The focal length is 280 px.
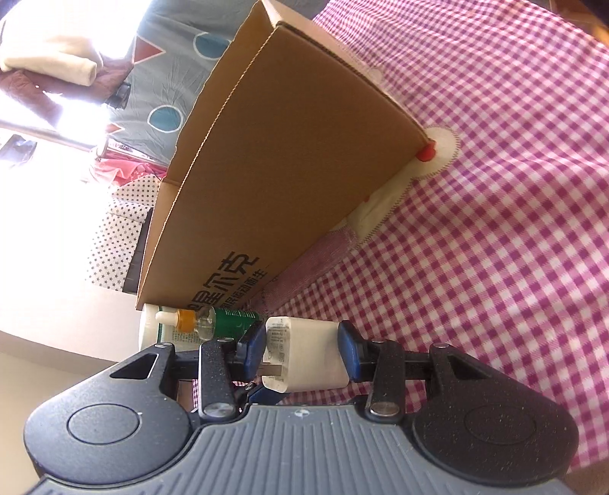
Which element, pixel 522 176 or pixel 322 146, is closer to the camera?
pixel 522 176

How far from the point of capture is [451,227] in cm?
12.6

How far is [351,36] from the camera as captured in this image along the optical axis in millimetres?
245

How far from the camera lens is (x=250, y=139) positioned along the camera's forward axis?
0.126 m

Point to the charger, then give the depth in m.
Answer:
[304,354], 0.123 m

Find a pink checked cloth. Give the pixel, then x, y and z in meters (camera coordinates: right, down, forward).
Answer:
(495, 228), at (0.086, -0.014, 0.106)

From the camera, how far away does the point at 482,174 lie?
110 mm

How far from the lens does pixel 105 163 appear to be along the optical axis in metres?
1.469

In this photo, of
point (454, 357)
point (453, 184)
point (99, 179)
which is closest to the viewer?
point (454, 357)

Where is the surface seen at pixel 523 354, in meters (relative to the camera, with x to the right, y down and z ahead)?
(0.088, 0.038, 0.083)

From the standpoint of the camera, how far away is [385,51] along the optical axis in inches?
7.58

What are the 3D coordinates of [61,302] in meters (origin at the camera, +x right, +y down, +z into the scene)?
(-0.853, 0.152, 0.729)

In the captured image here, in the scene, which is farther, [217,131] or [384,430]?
[217,131]

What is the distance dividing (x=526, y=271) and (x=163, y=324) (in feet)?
0.870

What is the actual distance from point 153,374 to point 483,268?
0.132 meters

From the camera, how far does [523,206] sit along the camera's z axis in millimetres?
92

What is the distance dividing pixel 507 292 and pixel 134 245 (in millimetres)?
1267

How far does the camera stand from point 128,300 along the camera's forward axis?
92.1 cm

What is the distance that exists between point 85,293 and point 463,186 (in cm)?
112.3
